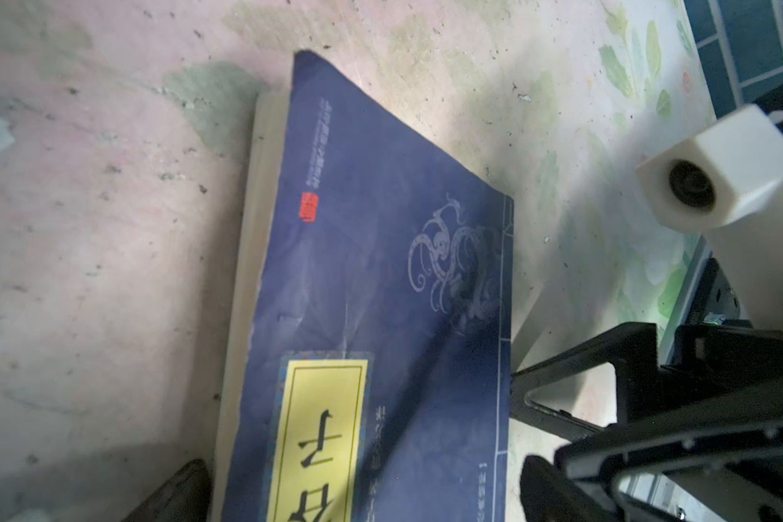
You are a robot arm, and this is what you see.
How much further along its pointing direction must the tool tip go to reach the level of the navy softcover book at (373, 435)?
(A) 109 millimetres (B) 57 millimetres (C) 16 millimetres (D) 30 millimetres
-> (C) 16 millimetres
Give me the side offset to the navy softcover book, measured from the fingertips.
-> 5 millimetres to the right
